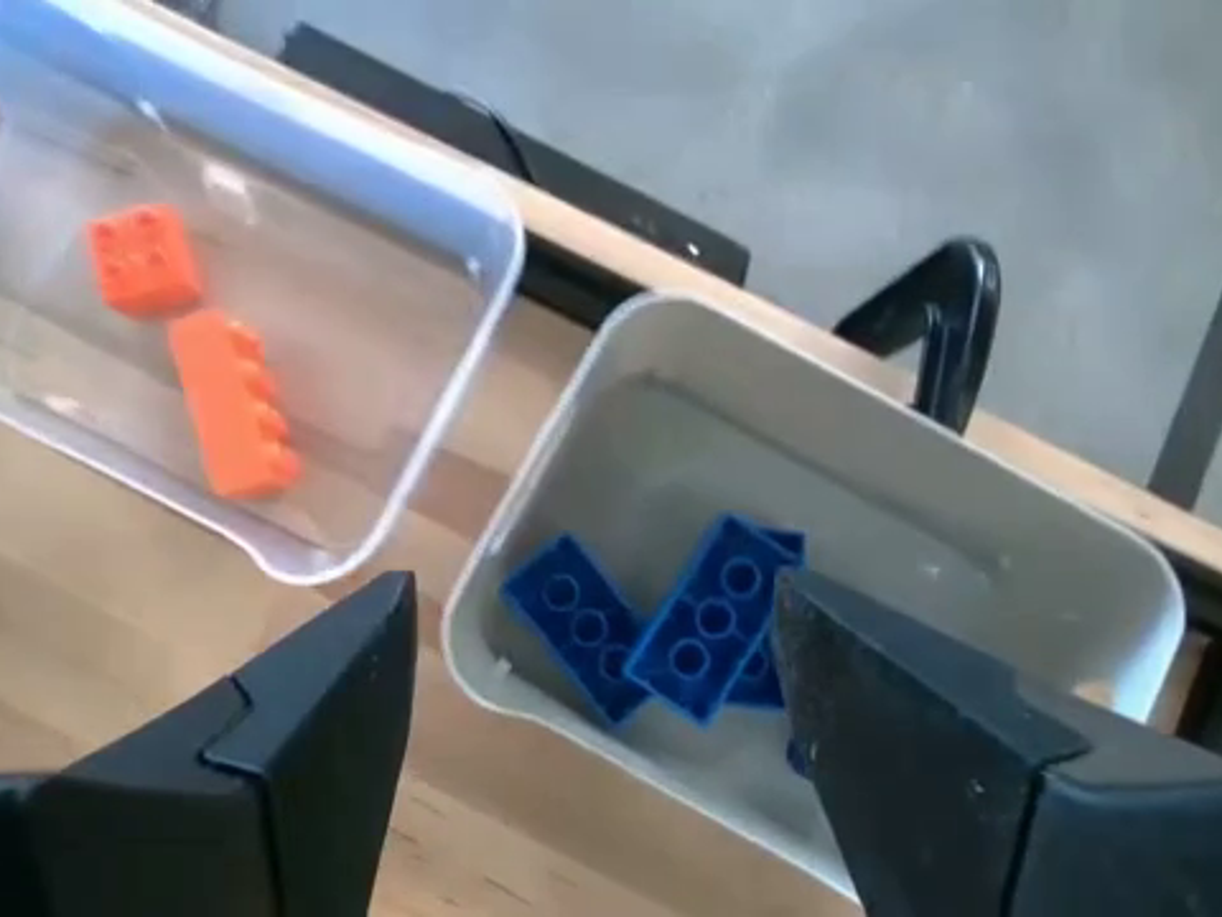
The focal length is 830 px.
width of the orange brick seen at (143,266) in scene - 0.036 m
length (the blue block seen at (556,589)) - 0.063 m
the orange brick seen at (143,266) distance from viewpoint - 0.309 m
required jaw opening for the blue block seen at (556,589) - 0.031 m
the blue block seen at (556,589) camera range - 0.299 m
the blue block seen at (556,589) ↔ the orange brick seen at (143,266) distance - 0.195 m
